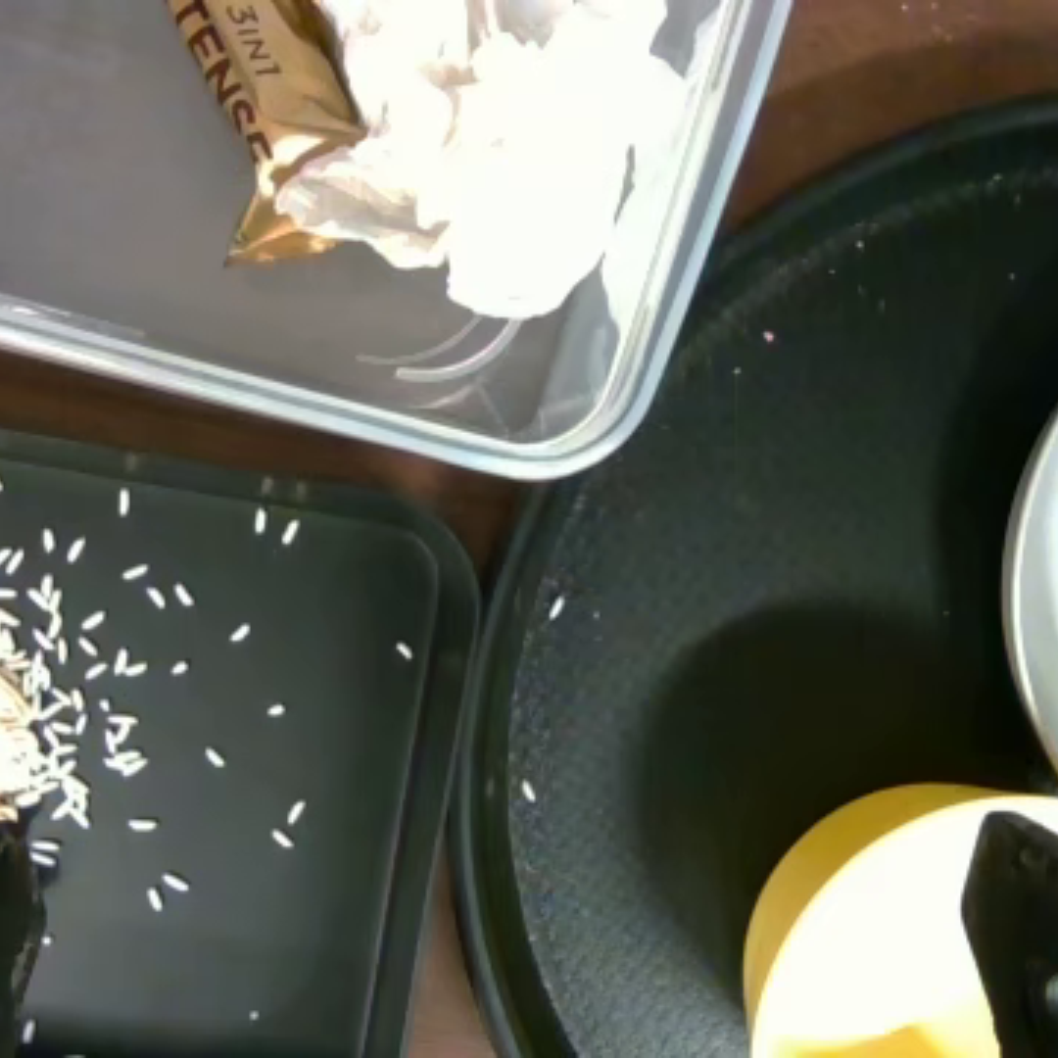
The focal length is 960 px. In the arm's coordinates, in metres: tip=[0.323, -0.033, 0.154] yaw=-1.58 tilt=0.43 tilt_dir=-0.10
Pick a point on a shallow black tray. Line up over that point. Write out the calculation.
Shallow black tray: pixel (759, 677)
Where the gripper would land: (481, 645)
Gap right in the picture ≈ 0.076 m
Gap up in the picture ≈ -0.009 m
Picture right, in the arm's axes = (cos(yaw), sin(yaw)) = (cos(-1.58), sin(-1.58)) = (-0.009, -1.000)
Picture up, in the arm's axes = (-sin(yaw), cos(yaw)) = (1.000, -0.009)
Move = gap right * picture right + gap up * picture up = 0.076 * (-0.009, -1.000) + (-0.009) * (1.000, -0.009) = (-0.010, -0.076) m
Target = tip + move = (0.323, -0.033) + (-0.010, -0.076) = (0.313, -0.109) m
Distance to move = sqrt((-0.010)^2 + (-0.076)^2) = 0.077 m
Lined up before moving (within 0.02 m)? 0.077 >= 0.02, so no
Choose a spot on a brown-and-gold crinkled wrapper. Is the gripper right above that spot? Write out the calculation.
Brown-and-gold crinkled wrapper: pixel (315, 127)
Where the gripper would land: (481, 645)
Gap right in the picture ≈ -0.040 m
Gap up in the picture ≈ 0.122 m
Picture right, in the arm's axes = (cos(yaw), sin(yaw)) = (cos(-1.58), sin(-1.58)) = (-0.009, -1.000)
Picture up, in the arm's axes = (-sin(yaw), cos(yaw)) = (1.000, -0.009)
Move = gap right * picture right + gap up * picture up = -0.040 * (-0.009, -1.000) + 0.122 * (1.000, -0.009) = (0.122, 0.039) m
Target = tip + move = (0.323, -0.033) + (0.122, 0.039) = (0.445, 0.006) m
Distance to move = sqrt(0.122^2 + 0.039^2) = 0.128 m
Lined up (within 0.02 m)? 0.128 >= 0.02, so no
